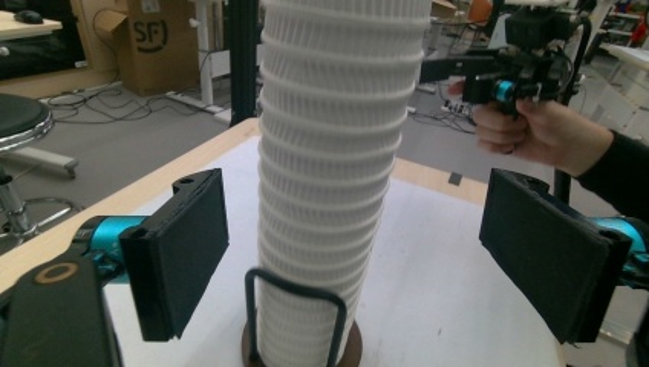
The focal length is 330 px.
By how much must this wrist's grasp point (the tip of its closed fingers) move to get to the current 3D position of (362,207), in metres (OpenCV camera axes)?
(0.010, 0.005, 0.064)

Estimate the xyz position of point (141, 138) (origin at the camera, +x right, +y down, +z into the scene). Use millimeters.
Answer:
(-1012, -250, 1827)

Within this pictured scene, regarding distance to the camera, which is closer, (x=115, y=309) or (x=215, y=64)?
(x=115, y=309)

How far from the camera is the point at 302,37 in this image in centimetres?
13.2

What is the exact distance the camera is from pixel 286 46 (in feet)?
0.451

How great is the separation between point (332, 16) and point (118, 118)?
2.291m

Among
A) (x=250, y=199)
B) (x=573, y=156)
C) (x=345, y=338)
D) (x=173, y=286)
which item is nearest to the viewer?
(x=173, y=286)

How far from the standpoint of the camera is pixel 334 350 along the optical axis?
0.756 ft

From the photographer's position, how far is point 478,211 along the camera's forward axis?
52.3 cm

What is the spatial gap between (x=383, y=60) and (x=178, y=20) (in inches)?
101.95

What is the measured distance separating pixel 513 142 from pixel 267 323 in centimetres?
31.5

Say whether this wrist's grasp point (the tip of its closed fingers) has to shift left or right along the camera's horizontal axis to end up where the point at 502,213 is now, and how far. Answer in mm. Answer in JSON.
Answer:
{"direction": "right", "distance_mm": 40}

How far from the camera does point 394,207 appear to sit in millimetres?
506

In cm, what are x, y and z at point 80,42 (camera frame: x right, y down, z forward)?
(-164.4, -95.3, 221.7)

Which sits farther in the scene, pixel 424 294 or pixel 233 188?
pixel 233 188

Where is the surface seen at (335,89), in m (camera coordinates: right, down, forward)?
(0.005, -0.040, 0.140)

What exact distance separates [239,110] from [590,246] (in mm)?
1480

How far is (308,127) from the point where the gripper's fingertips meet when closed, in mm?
52

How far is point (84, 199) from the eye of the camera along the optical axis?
135.5cm

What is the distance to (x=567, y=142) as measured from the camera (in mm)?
348

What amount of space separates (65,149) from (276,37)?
6.523 feet

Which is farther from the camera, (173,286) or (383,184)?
(383,184)

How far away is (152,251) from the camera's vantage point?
6.5cm

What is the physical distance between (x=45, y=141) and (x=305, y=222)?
2097mm

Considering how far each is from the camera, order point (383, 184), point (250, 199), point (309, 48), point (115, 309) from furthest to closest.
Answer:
point (250, 199)
point (115, 309)
point (383, 184)
point (309, 48)

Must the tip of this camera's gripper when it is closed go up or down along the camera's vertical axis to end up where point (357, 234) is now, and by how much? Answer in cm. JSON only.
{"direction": "down", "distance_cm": 2.2}

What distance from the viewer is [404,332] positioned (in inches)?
12.91
